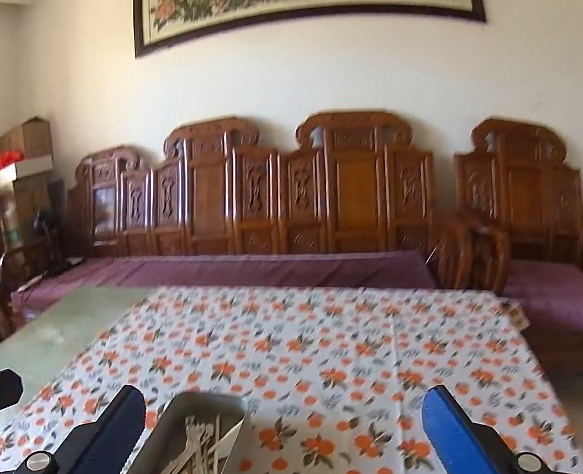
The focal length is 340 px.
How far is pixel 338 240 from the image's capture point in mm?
1527

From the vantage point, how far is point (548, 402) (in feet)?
1.339

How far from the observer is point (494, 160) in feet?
4.401

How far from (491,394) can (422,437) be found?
165mm

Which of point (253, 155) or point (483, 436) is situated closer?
point (483, 436)

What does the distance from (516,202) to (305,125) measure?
102.8 centimetres

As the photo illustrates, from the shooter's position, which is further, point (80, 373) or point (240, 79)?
point (240, 79)

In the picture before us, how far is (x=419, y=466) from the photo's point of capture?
35.2 centimetres

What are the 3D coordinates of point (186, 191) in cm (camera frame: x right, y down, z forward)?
(-53.1, -24.4, 168.9)

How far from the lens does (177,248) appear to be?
171.1 cm

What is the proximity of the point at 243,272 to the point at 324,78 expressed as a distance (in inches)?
38.22

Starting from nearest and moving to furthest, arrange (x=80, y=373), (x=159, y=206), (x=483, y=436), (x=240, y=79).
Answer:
(x=483, y=436)
(x=80, y=373)
(x=240, y=79)
(x=159, y=206)

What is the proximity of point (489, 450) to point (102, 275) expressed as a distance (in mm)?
1754

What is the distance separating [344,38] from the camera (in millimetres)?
1416

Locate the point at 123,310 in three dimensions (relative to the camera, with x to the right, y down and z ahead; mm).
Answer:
(-477, 194, 873)

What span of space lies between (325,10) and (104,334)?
1.603 m

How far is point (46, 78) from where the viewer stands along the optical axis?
178.1 cm

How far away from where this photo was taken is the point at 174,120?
1.693 meters

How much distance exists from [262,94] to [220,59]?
30.5cm

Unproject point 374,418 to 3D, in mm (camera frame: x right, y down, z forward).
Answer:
(128, 268, 452)

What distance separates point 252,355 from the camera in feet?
2.101

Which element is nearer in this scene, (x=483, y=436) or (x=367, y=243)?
(x=483, y=436)

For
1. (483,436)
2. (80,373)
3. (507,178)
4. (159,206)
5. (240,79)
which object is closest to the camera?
(483,436)
